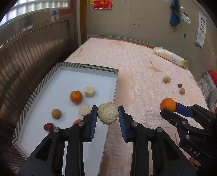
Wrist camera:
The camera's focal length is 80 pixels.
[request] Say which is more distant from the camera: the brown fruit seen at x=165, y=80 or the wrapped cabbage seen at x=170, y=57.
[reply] the wrapped cabbage
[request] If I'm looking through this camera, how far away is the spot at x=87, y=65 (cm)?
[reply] 26.3 centimeters
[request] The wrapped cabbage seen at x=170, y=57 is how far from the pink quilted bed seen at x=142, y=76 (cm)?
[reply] 35.5 centimeters
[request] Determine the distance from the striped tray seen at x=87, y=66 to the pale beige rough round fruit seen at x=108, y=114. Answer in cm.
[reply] 20.5 centimeters
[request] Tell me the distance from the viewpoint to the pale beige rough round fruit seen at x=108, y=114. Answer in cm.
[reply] 10.5 centimeters
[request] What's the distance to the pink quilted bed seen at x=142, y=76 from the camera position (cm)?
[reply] 30.2 centimeters
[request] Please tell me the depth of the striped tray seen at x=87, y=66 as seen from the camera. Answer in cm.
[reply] 26.6 centimeters
